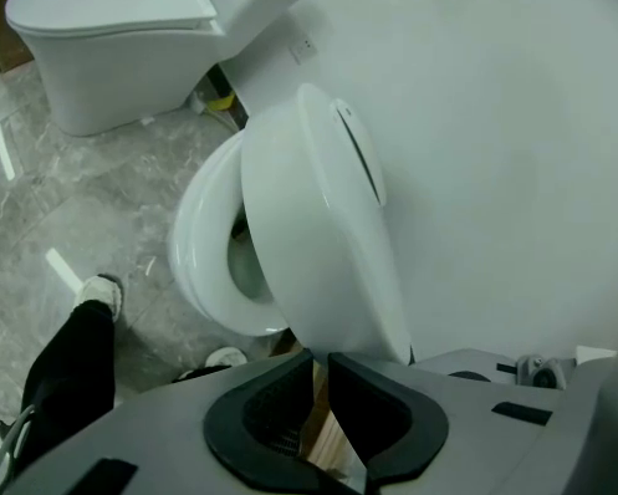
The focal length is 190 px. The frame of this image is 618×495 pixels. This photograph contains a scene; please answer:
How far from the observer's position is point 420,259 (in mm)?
784

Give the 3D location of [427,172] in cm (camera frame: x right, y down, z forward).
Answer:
(40.4, -26.8, 56.6)

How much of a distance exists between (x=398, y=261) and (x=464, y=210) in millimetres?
378

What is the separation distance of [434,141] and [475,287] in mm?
712

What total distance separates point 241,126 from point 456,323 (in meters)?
1.59

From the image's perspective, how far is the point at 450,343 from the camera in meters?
1.03

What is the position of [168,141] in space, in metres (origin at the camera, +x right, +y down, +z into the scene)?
(-0.511, -0.394, 0.559)

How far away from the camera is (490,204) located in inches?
19.77

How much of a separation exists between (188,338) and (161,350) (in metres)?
0.09

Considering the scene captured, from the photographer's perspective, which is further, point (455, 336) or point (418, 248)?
point (455, 336)

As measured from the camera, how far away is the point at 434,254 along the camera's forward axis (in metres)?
0.73

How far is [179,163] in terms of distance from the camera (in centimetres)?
58.9

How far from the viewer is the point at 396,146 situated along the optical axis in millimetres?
567

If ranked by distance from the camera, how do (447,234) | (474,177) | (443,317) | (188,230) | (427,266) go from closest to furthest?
(188,230) < (474,177) < (447,234) < (427,266) < (443,317)

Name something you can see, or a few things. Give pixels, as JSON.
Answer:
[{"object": "lid", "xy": [325, 229]}]

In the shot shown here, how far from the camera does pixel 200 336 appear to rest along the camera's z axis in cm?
55.2

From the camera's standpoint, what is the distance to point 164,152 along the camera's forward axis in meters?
0.55

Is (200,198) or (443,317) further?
(443,317)
